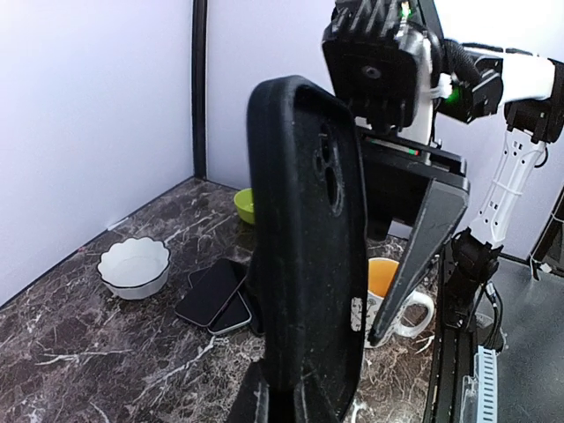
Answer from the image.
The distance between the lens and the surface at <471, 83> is 181 millimeters.
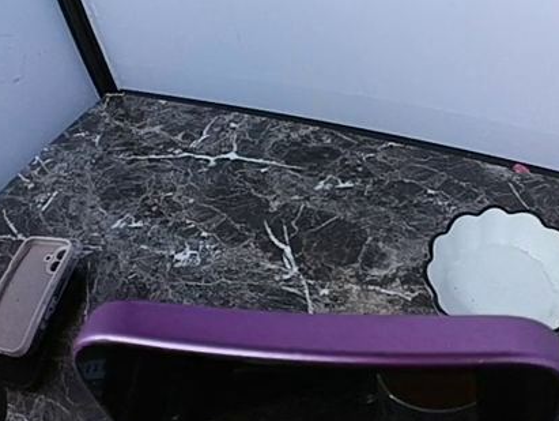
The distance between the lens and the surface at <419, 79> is 511 millimeters.
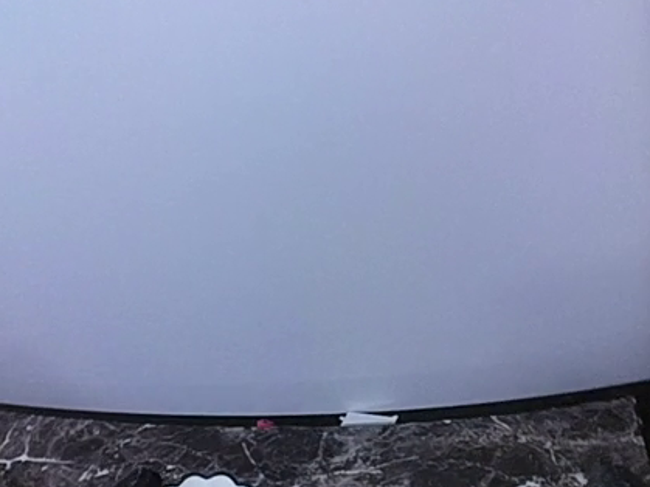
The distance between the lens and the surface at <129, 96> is 469 millimeters.
